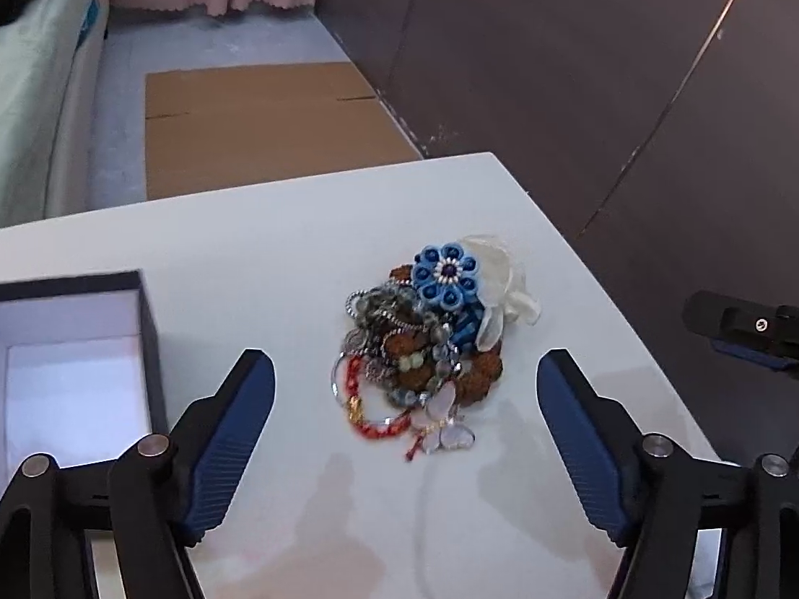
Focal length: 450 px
The black box at pixel (56, 362) stays where it is. Does the blue beaded flower at pixel (444, 271) need to be moved left or right to reach it?

left

Would the blue beaded flower at pixel (444, 271) turn out too wide for fingers spreading to 8.4 centimeters?

No

Compared to the blue beaded flower at pixel (444, 271), is the black box at pixel (56, 362) down or up on screen?

down

